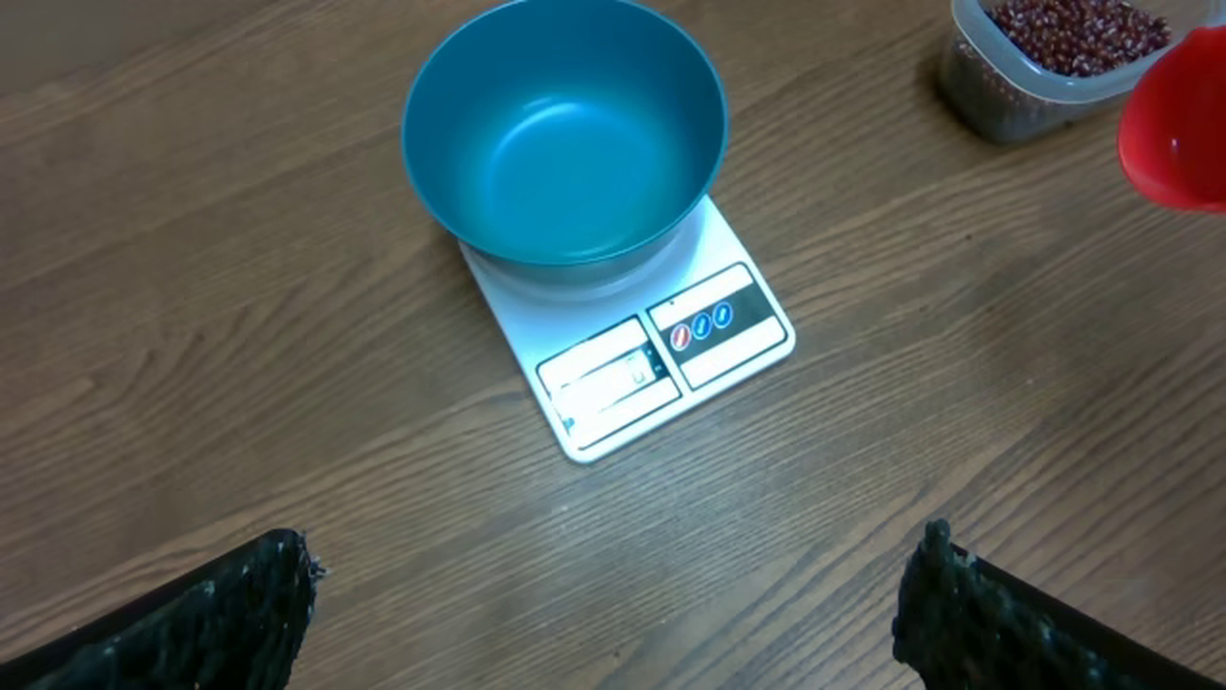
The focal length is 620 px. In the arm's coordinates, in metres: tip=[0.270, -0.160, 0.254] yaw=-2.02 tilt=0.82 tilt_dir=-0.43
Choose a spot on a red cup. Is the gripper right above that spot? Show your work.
Red cup: at (1173, 125)
Spot straight below the gripper: (615, 580)
Error right in the picture ~ 0.211 m
Error up in the picture ~ 0.163 m
Picture right, in the arm's axes = (cos(yaw), sin(yaw)) = (cos(-2.02), sin(-2.02)) = (-0.434, -0.901)
Picture up, in the arm's axes = (-sin(yaw), cos(yaw)) = (0.901, -0.434)
Move = error right * picture right + error up * picture up = 0.211 * (-0.434, -0.901) + 0.163 * (0.901, -0.434) = (0.055, -0.261) m
Goal = tip + move = (0.270, -0.160) + (0.055, -0.261) = (0.325, -0.421) m
Length of the move = sqrt(0.055**2 + (-0.261)**2) = 0.267 m
Lined up (within 0.02 m)? 0.267 >= 0.02, so no
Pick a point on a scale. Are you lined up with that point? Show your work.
Scale: at (636, 344)
Spot straight below the gripper: (615, 580)
Error right in the picture ~ 0.010 m
Error up in the picture ~ 0.129 m
Picture right, in the arm's axes = (cos(yaw), sin(yaw)) = (cos(-2.02), sin(-2.02)) = (-0.434, -0.901)
Picture up, in the arm's axes = (-sin(yaw), cos(yaw)) = (0.901, -0.434)
Move = error right * picture right + error up * picture up = 0.010 * (-0.434, -0.901) + 0.129 * (0.901, -0.434) = (0.112, -0.065) m
Goal = tip + move = (0.270, -0.160) + (0.112, -0.065) = (0.382, -0.225) m
Length of the move = sqrt(0.112**2 + (-0.065)**2) = 0.129 m
Lined up (within 0.02 m)? 0.129 >= 0.02, so no
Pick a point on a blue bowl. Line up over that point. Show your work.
Blue bowl: at (567, 106)
Spot straight below the gripper: (615, 580)
Error right in the picture ~ -0.034 m
Error up in the picture ~ 0.278 m
Picture right, in the arm's axes = (cos(yaw), sin(yaw)) = (cos(-2.02), sin(-2.02)) = (-0.434, -0.901)
Picture up, in the arm's axes = (-sin(yaw), cos(yaw)) = (0.901, -0.434)
Move = error right * picture right + error up * picture up = -0.034 * (-0.434, -0.901) + 0.278 * (0.901, -0.434) = (0.265, -0.090) m
Goal = tip + move = (0.270, -0.160) + (0.265, -0.090) = (0.535, -0.250) m
Length of the move = sqrt(0.265**2 + (-0.090)**2) = 0.280 m
Lined up already (within 0.02 m)? 0.280 >= 0.02, so no
